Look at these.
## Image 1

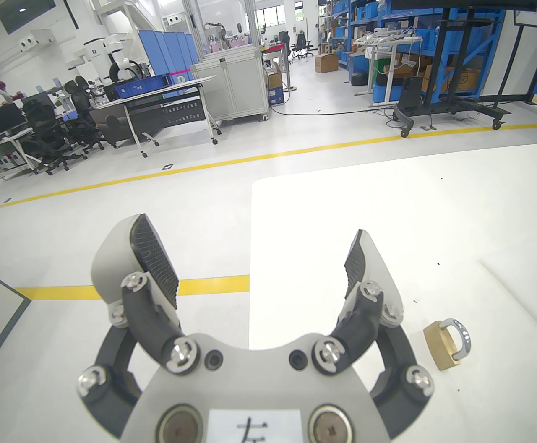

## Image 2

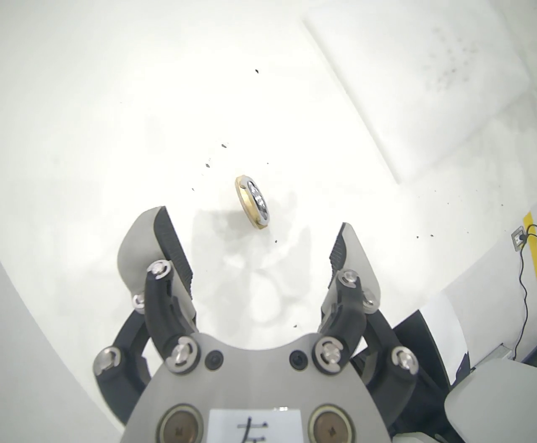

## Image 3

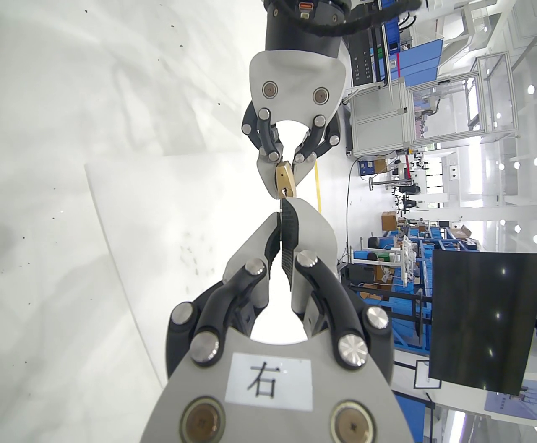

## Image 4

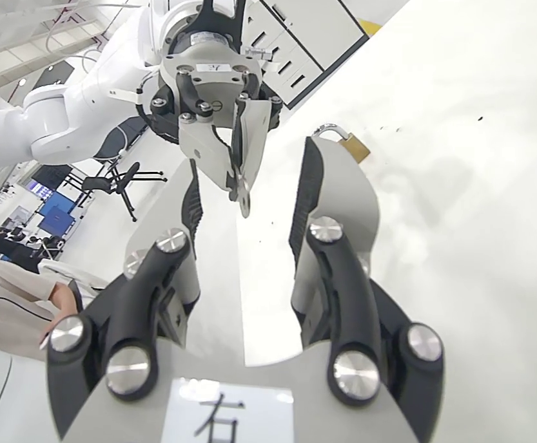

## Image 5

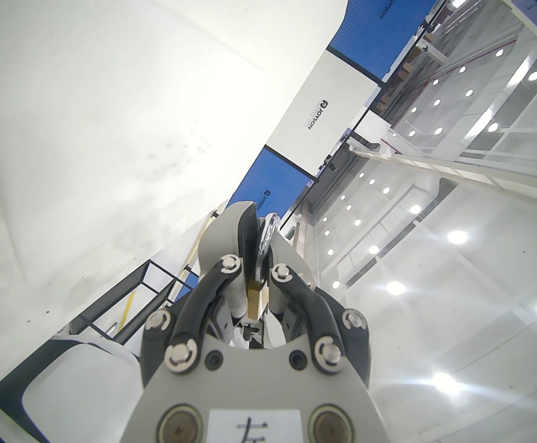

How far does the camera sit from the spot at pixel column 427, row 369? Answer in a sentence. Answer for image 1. That's 0.208 m.
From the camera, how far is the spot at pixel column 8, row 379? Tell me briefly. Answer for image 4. 0.319 m.
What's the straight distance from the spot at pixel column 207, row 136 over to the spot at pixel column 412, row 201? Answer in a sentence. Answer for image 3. The distance is about 7.126 m.
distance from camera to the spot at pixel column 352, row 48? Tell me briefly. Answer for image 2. Roughly 0.197 m from the viewpoint.
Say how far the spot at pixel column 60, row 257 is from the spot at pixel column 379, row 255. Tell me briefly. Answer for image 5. Best guess: 10.154 m.
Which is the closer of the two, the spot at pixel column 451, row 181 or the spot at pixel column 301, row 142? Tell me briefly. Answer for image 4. The spot at pixel column 451, row 181.
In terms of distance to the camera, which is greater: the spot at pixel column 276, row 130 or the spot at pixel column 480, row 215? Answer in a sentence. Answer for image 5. The spot at pixel column 480, row 215, it's more distant.
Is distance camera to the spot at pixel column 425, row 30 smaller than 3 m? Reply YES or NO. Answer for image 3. NO.
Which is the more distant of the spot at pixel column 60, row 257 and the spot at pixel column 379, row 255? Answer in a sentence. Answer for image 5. The spot at pixel column 379, row 255 is the more distant one.
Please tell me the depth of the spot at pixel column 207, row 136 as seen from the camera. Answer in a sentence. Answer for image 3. The camera is 0.272 m from the spot at pixel column 207, row 136.
